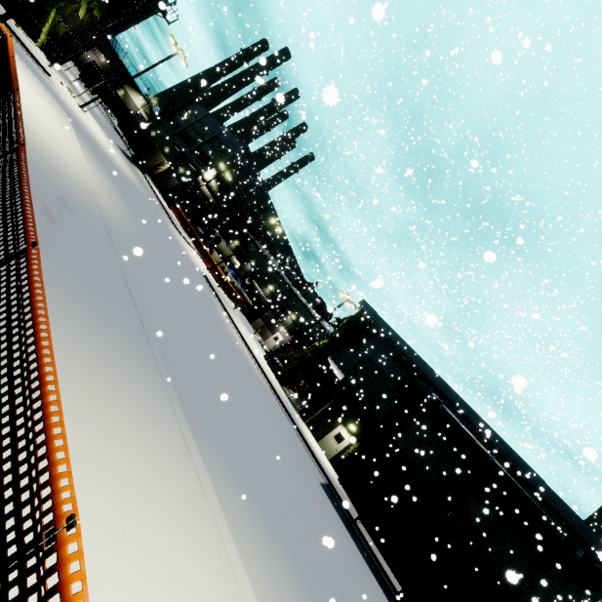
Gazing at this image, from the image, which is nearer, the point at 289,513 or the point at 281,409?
the point at 289,513

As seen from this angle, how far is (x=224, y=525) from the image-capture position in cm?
546

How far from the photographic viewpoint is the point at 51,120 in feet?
44.0

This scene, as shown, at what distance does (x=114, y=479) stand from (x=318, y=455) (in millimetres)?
19420

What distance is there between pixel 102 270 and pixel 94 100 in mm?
28286

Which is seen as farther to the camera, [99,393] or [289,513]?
[289,513]

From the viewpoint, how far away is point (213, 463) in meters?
7.26

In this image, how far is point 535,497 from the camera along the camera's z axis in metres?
19.9

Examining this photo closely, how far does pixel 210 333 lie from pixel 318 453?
39.5 ft

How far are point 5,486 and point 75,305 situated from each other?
4339 mm

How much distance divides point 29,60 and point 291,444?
93.4ft

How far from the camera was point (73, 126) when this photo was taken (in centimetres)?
1902

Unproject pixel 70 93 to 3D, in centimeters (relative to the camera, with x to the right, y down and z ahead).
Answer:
(-1989, -1795, 2701)

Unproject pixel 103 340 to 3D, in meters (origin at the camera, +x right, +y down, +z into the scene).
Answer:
(-3.68, 0.73, 5.85)

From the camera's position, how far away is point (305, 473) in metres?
15.4

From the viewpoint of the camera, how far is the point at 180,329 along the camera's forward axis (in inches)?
465

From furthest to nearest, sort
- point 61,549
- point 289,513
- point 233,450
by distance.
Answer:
point 289,513 → point 233,450 → point 61,549

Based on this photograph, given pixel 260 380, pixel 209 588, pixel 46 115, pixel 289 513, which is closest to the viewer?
pixel 209 588

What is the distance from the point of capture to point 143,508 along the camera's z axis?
4079 mm

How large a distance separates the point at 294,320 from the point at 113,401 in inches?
1439

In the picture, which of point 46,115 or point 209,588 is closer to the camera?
point 209,588

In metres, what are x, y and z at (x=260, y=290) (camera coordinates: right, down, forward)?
(-5.50, -1.44, 41.72)

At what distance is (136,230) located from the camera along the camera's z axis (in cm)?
1597
